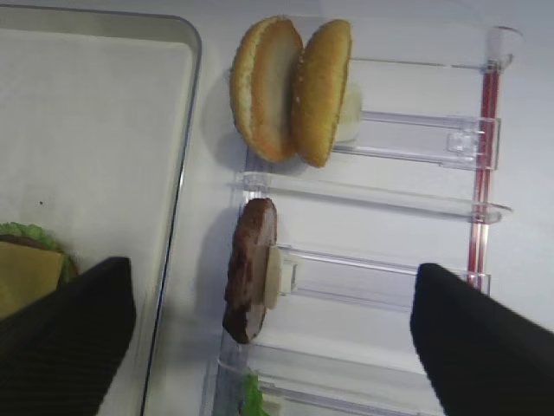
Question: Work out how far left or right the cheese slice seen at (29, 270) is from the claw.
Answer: 17 centimetres left

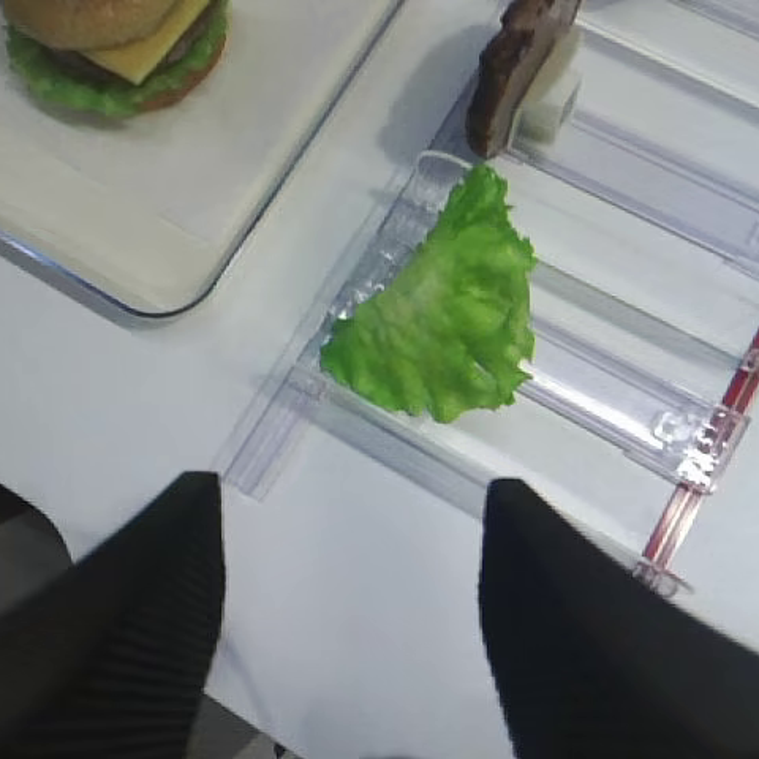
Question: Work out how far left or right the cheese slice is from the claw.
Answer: 10 centimetres left

